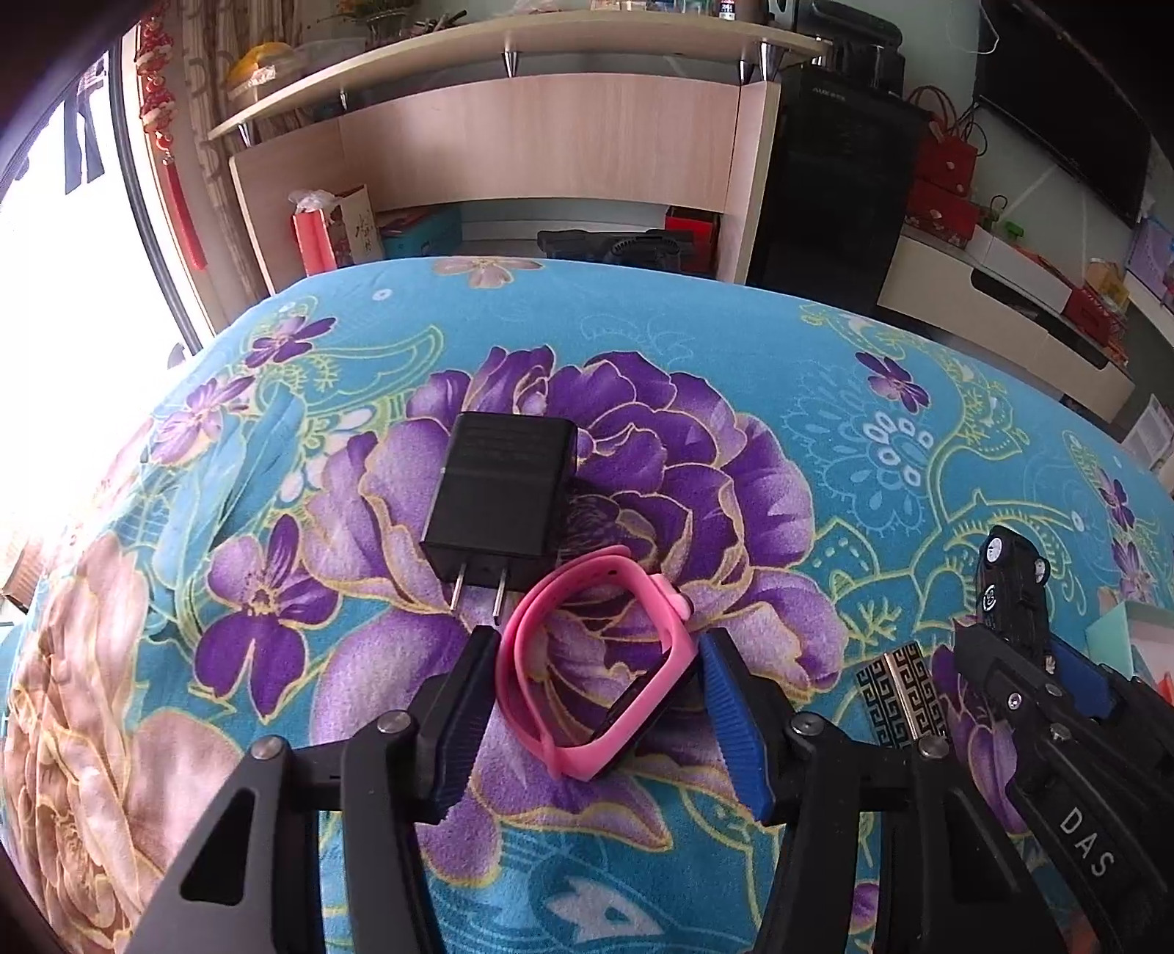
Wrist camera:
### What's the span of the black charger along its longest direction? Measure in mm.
56

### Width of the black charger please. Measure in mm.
40

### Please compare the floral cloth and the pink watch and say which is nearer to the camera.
pink watch

